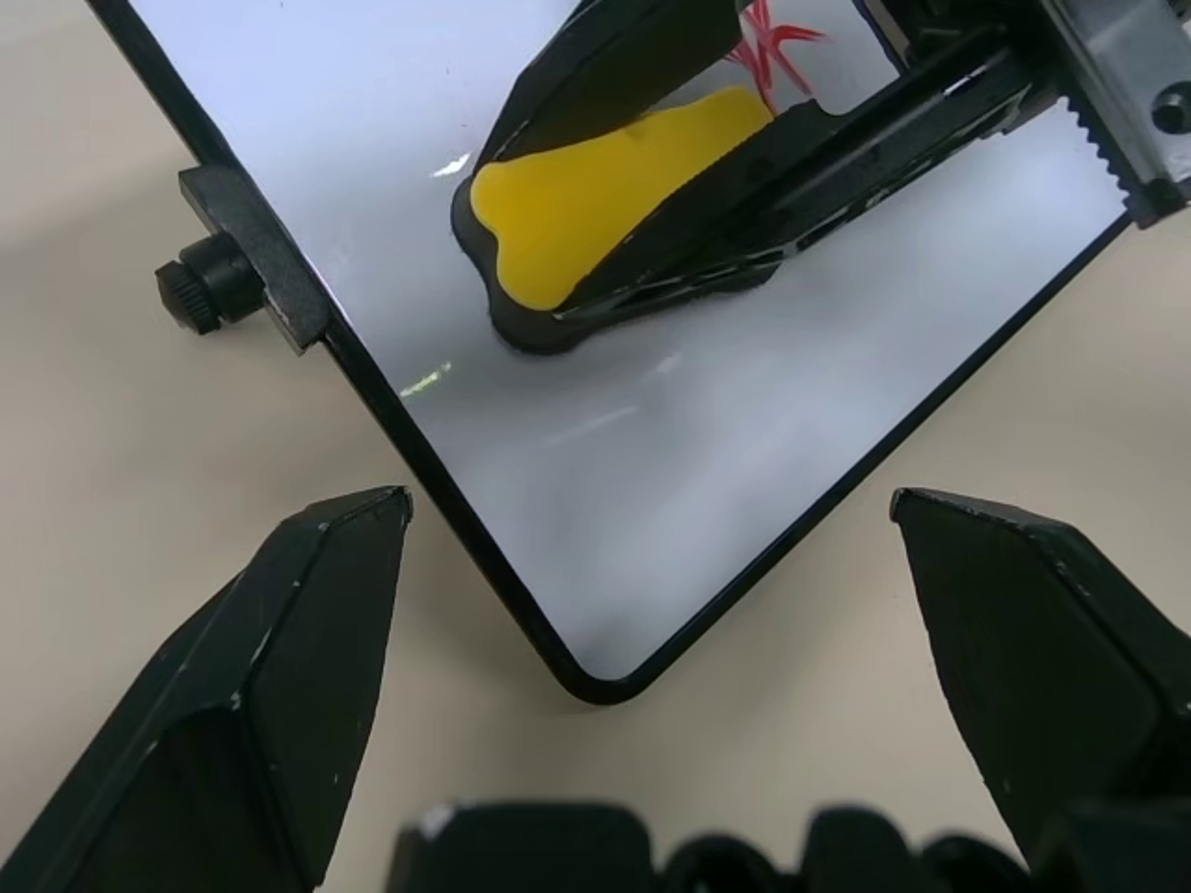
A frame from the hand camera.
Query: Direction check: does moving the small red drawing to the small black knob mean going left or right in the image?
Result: left
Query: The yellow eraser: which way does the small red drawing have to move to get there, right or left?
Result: left
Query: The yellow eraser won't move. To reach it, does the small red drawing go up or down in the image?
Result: down
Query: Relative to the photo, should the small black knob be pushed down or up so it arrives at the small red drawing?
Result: up
